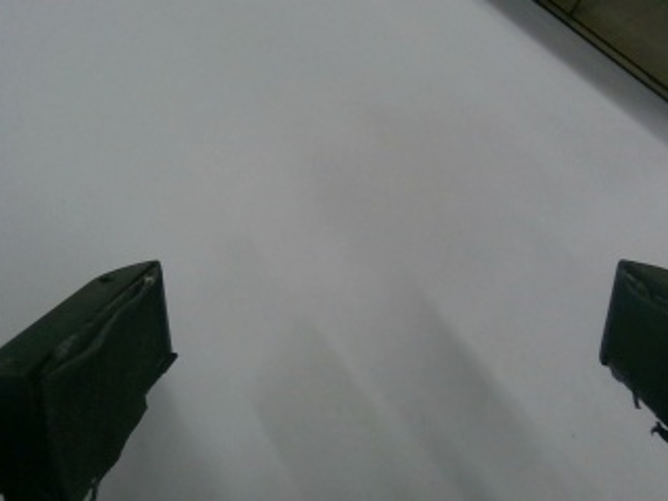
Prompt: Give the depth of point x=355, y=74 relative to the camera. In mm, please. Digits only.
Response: 182

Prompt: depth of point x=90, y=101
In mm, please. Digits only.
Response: 166

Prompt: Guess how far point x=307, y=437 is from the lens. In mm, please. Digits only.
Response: 119

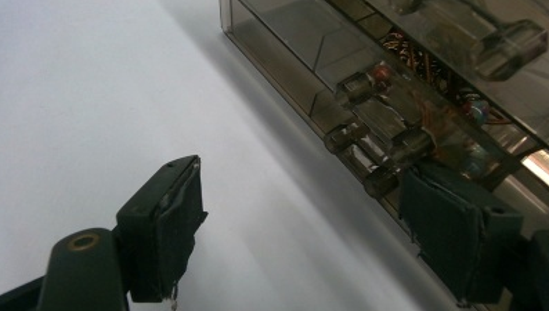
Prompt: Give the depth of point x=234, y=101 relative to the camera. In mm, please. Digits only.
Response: 161

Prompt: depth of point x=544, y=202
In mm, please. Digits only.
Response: 68

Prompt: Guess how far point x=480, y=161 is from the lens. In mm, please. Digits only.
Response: 74

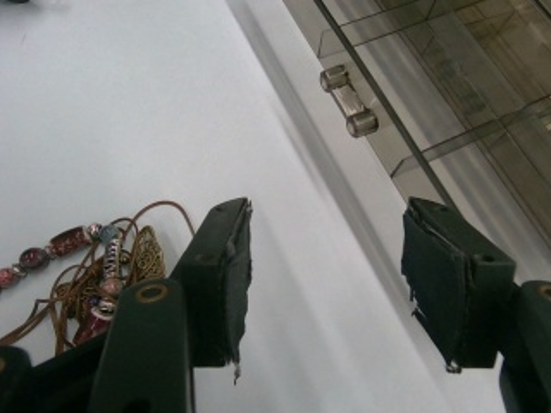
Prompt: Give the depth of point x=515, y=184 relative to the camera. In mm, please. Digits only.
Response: 198

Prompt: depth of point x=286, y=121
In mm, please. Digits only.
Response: 206

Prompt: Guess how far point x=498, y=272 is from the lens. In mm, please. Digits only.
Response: 68

